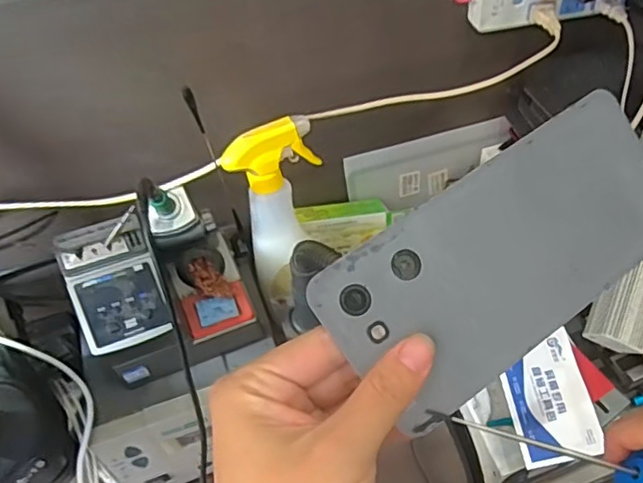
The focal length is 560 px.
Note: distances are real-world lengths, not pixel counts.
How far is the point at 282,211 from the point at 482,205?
40.6 centimetres

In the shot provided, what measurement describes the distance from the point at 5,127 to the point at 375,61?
1.156 feet

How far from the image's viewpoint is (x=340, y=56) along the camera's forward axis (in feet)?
2.081

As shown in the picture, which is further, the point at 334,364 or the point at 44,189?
the point at 44,189

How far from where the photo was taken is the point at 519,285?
222 millimetres

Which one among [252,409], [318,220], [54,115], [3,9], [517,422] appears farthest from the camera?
[318,220]

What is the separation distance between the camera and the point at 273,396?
203mm

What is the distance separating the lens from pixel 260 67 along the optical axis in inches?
24.33

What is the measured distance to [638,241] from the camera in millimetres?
230

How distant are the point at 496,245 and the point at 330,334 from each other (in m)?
0.076

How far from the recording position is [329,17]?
23.91 inches

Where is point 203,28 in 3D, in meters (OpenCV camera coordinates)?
(-0.096, -0.186, 0.591)

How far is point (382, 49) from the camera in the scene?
0.644 m

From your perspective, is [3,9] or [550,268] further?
[3,9]

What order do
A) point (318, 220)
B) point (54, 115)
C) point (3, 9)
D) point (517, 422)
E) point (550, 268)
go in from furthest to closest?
point (318, 220) → point (54, 115) → point (3, 9) → point (517, 422) → point (550, 268)

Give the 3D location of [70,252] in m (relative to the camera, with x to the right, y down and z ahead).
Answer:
(-0.209, 0.016, 0.562)

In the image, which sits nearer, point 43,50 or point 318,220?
point 43,50

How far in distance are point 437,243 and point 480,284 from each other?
0.024m

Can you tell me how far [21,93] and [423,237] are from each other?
1.619ft

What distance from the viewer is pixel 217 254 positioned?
61.7 cm

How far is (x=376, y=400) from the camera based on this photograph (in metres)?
0.194

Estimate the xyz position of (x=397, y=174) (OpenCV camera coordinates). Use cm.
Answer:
(10.7, -8.4, 76.3)

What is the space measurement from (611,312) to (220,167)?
38.2 cm
